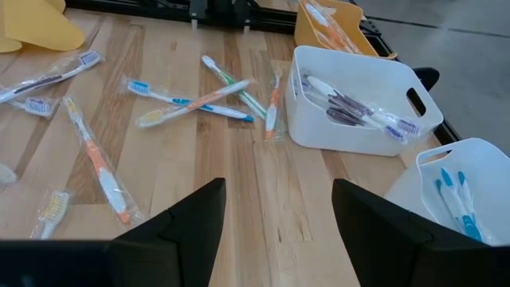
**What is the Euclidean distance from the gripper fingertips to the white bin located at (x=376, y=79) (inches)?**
About 15.5 in.

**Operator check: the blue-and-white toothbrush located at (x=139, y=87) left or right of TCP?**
Left.

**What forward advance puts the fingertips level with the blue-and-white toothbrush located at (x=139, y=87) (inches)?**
About 11.4 in.

